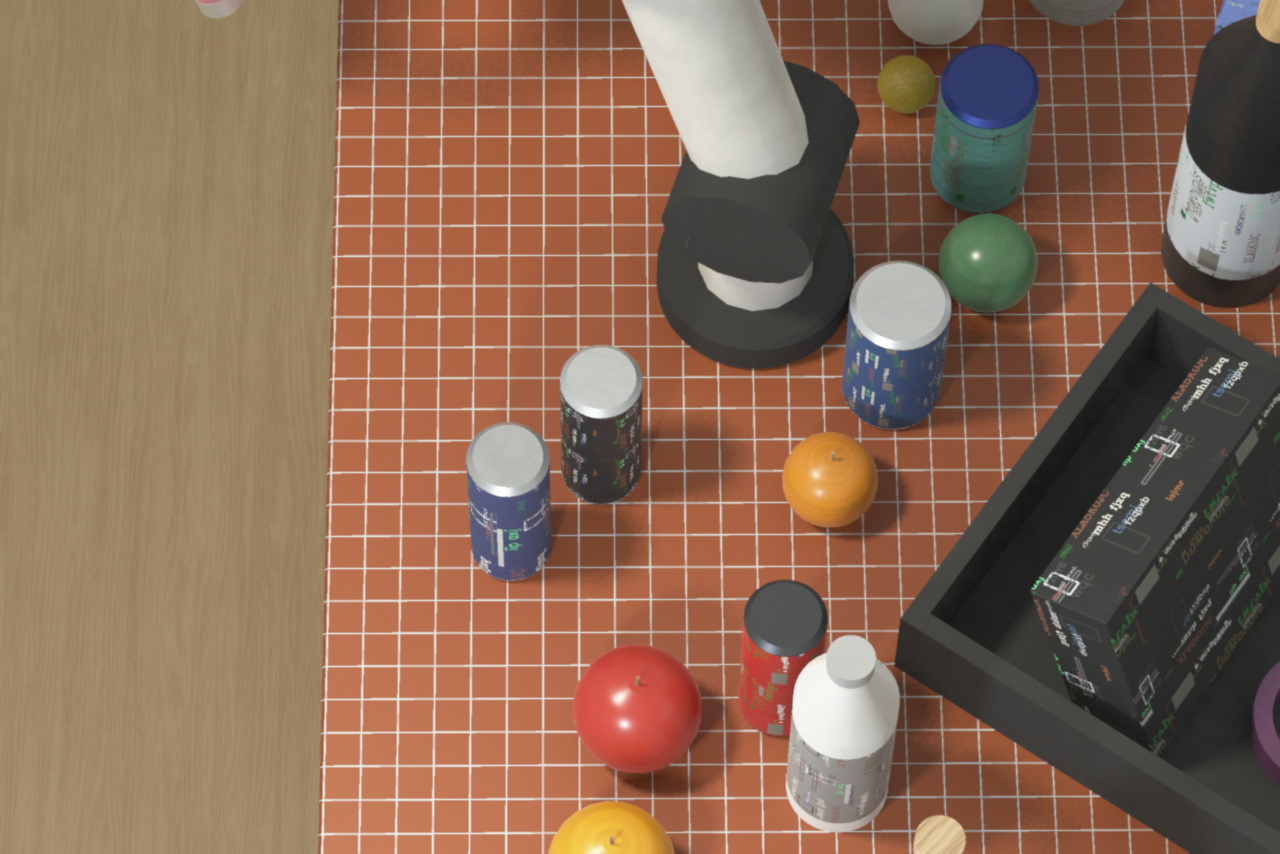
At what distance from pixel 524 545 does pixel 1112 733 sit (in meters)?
0.400

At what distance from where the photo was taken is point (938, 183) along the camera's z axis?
3.259 metres

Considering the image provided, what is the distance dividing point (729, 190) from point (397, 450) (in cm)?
31.0

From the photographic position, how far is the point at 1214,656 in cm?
307.6

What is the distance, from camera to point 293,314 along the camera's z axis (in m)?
4.258

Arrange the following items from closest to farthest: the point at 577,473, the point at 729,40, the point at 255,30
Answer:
the point at 729,40
the point at 577,473
the point at 255,30

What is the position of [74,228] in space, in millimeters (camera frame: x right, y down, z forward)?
(-510, -179, 4296)

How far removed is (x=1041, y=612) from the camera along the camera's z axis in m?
2.988

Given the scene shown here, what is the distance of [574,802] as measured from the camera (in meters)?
3.068

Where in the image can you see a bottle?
(842, 737)

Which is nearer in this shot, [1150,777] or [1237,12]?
[1150,777]

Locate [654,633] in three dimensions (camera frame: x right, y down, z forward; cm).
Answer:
(0.9, 13.5, 312.3)

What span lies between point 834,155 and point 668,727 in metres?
0.386

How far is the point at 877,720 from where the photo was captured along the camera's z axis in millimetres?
2931

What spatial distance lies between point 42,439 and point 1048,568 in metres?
1.450

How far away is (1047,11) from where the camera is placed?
3.334 meters

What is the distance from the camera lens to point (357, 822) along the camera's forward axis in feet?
10.041

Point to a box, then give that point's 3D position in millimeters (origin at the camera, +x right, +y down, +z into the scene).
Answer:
(1172, 555), at (333, 80, 2982)

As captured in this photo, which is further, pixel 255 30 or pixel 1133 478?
pixel 255 30
